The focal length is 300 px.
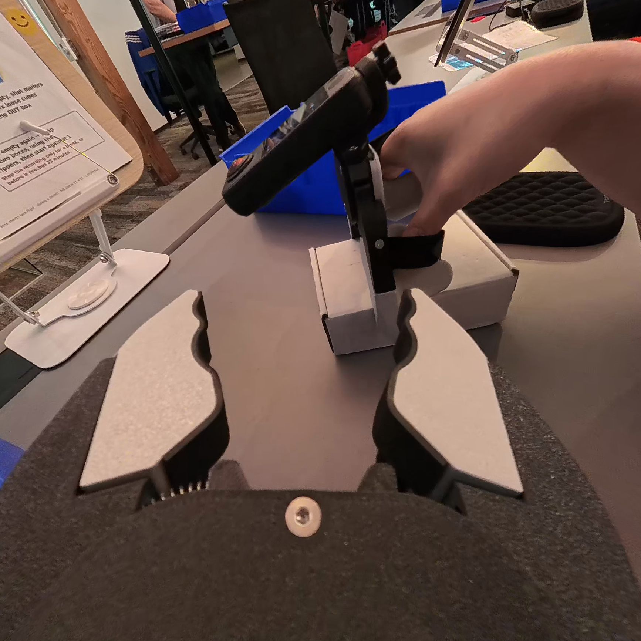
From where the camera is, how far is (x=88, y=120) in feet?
1.138

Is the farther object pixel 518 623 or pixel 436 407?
pixel 436 407

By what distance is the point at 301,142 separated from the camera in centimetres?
17.6

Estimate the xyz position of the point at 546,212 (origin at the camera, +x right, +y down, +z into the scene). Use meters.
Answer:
(0.238, -0.117, 0.323)

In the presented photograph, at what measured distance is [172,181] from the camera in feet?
9.269

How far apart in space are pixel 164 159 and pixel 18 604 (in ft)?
11.187

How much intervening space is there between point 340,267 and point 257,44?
1407 millimetres

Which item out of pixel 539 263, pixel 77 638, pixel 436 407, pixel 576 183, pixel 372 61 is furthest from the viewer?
pixel 576 183

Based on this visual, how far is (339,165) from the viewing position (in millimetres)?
189

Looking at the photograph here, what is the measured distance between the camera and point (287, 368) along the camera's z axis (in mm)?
290

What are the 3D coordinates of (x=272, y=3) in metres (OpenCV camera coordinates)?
(-0.201, -1.303, 1.152)

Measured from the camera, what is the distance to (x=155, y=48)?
4.875 ft

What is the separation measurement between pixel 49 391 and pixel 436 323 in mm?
432

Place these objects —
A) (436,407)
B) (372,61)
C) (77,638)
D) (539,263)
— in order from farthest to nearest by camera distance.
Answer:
(539,263) > (372,61) > (436,407) > (77,638)

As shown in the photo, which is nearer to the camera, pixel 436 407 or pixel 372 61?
pixel 436 407

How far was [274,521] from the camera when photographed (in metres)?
0.050

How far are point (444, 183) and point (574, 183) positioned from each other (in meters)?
0.272

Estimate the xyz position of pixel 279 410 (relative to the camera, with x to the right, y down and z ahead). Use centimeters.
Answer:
(-3.7, 7.8, 26.4)

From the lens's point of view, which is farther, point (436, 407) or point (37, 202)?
point (37, 202)

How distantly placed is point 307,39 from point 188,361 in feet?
5.712

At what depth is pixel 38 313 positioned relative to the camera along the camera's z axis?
0.412 m

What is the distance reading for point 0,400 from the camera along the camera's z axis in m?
0.345

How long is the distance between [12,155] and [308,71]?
4.604ft
